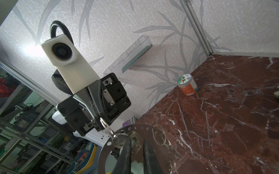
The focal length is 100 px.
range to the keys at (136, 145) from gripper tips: 3 mm
